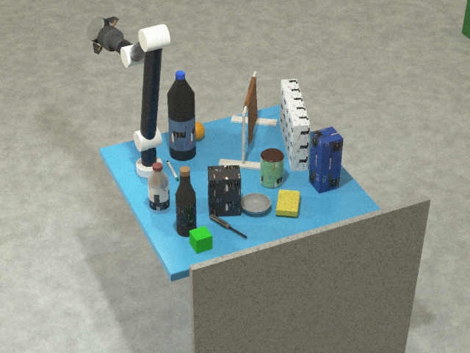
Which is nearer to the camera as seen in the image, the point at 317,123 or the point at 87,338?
the point at 87,338

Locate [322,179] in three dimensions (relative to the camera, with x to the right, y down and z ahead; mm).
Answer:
(275, 10, 2941)

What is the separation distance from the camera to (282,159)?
293.9 centimetres

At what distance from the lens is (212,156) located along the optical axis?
3.13 m

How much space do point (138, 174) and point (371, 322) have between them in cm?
87.4

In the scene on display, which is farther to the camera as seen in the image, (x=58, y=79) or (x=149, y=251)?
(x=58, y=79)

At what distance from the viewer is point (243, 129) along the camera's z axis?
2991 millimetres

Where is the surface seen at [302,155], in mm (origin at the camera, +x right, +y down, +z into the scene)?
(217, -68, 3027)

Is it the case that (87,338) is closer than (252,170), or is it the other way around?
(252,170)

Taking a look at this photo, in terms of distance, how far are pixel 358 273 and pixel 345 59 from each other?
2363mm

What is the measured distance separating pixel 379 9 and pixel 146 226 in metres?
2.92

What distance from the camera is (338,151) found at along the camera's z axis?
2898 millimetres

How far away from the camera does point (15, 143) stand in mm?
4256

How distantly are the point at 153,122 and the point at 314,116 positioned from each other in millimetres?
1675

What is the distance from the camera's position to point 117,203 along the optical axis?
391.9 centimetres

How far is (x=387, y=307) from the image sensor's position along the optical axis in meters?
2.85

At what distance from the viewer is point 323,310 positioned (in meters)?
2.73
